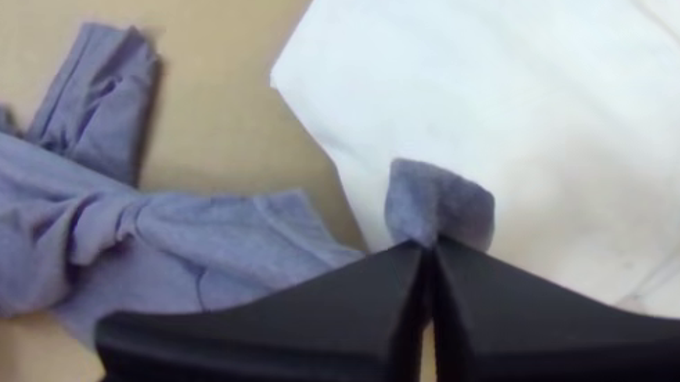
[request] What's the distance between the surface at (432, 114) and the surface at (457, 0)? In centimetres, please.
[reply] around 6.6 centimetres
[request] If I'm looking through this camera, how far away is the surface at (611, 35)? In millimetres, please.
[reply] around 187 millimetres
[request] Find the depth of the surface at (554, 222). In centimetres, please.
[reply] around 19.0 centimetres
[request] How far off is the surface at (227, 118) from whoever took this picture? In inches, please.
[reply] around 14.5 inches
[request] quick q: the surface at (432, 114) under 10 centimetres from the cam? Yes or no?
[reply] no
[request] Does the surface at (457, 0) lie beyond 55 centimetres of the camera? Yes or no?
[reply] no
